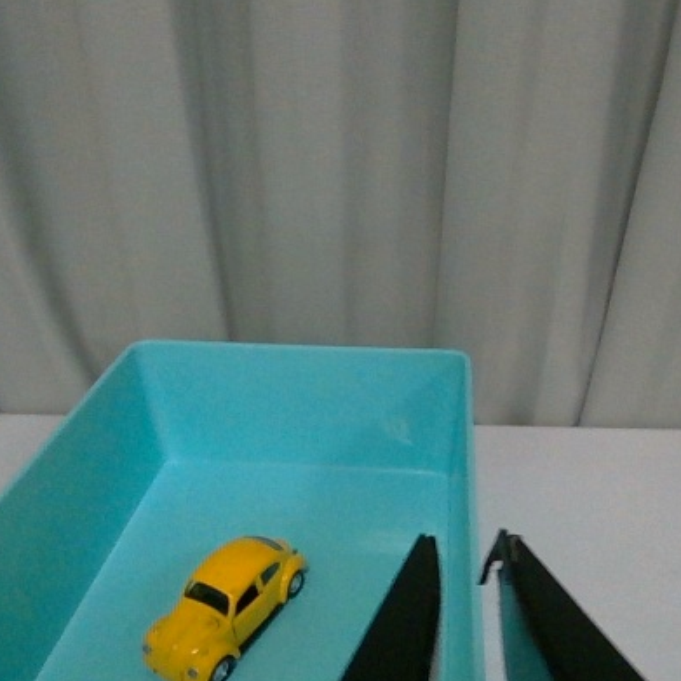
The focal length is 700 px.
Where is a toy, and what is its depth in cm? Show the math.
Pixel: (248, 579)
Edge pixels: (165, 680), (280, 540)
Size in pixels = sqrt((280 - 165)^2 + (680 - 540)^2) = 181 px
Actual size: about 9.7 cm
Distance = focal length * actual size / size in pixels = 700 * 9.7 / 181 = 37.5 cm
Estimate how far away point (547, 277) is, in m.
0.509
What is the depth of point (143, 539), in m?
0.467
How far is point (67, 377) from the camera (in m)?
0.573
